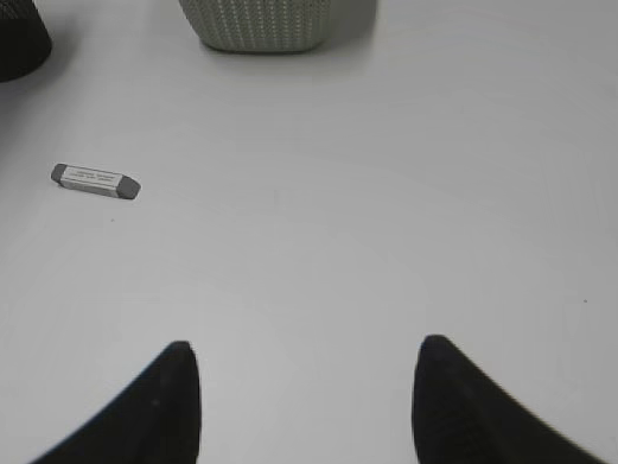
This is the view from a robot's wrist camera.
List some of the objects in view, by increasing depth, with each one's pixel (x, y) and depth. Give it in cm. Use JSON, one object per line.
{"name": "gray marker", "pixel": [91, 180], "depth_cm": 44.1}
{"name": "gray woven basket", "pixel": [224, 25], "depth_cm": 49.1}

